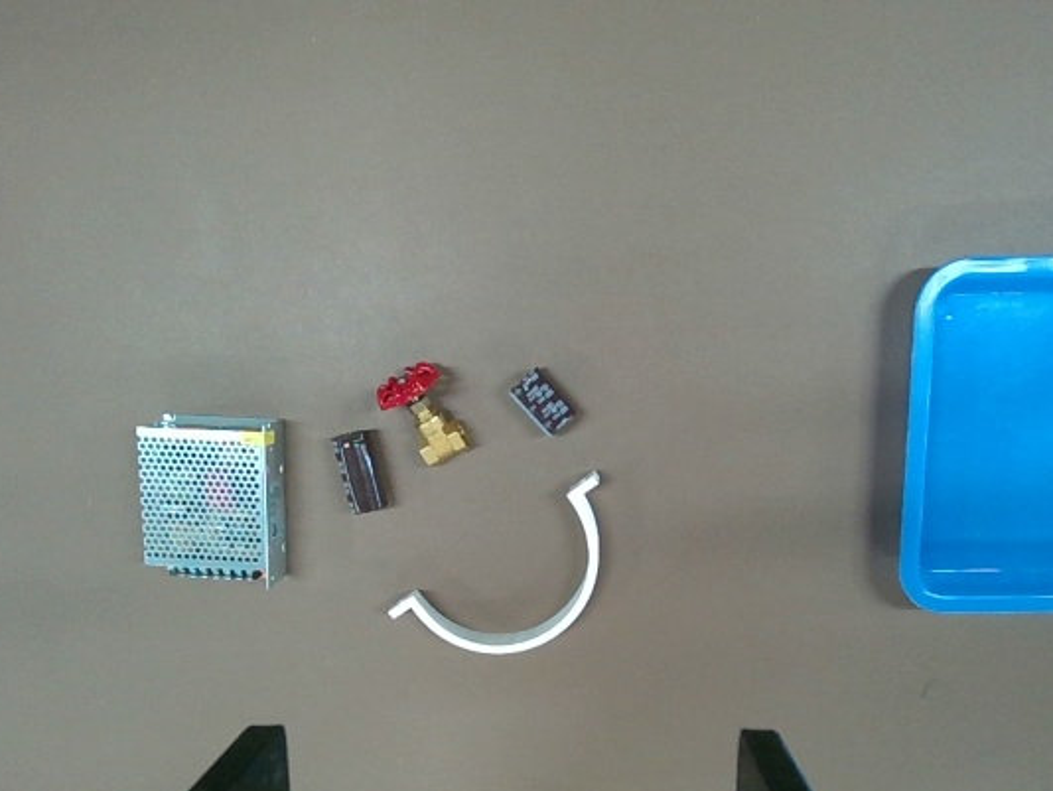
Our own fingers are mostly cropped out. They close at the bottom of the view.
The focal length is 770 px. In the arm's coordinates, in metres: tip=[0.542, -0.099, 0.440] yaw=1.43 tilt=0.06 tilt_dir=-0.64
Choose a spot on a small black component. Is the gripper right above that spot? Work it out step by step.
Small black component: pixel (543, 403)
Where the gripper would land: (565, 478)
Error right in the image ≈ -0.016 m
Error up in the image ≈ 0.061 m
Image right, in the arm's axes = (cos(yaw), sin(yaw)) = (cos(1.43), sin(1.43)) = (0.140, 0.990)
Image up, in the arm's axes = (-sin(yaw), cos(yaw)) = (-0.990, 0.140)
Move = error right * image right + error up * image up = -0.016 * (0.140, 0.990) + 0.061 * (-0.990, 0.140) = (-0.063, -0.007) m
Goal = tip + move = (0.542, -0.099) + (-0.063, -0.007) = (0.479, -0.106) m
Distance to move = sqrt((-0.063)^2 + (-0.007)^2) = 0.063 m
Lined up (within 0.02 m)? 0.063 >= 0.02, so no
